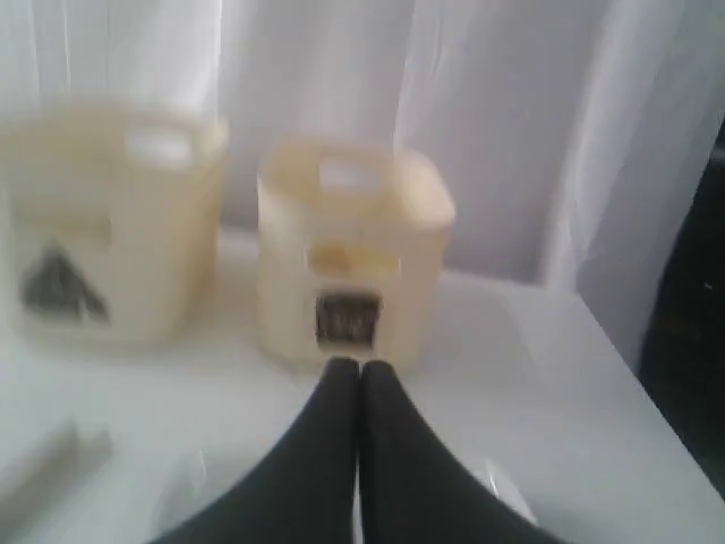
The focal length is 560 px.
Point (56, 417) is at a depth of 0.424 m.
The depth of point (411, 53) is 0.697 m.
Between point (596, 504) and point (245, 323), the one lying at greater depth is point (245, 323).
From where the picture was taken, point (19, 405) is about 0.430 m away.
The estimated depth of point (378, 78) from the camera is 0.710 m.
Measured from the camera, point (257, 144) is 0.751 m away.
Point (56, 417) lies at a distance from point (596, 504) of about 0.402 m.
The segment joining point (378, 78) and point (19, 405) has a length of 0.520 m.
